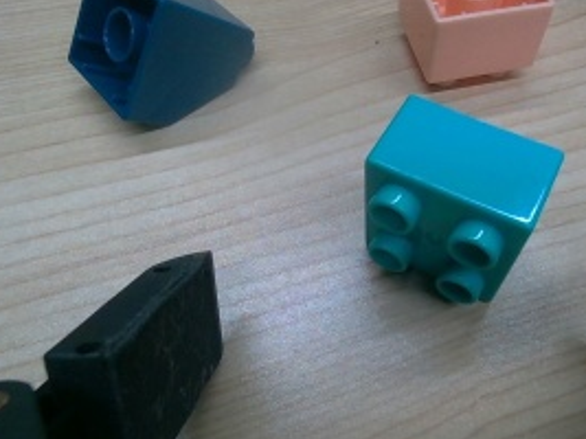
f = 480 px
(1) From the camera's view, is the claim 'the navy wedge is not right of the salmon brick at (475, 27)' mistaken?
Solution: No.
(2) If the navy wedge is towed to the left on screen, is it being pulled toward the salmon brick at (475, 27)?
Solution: No.
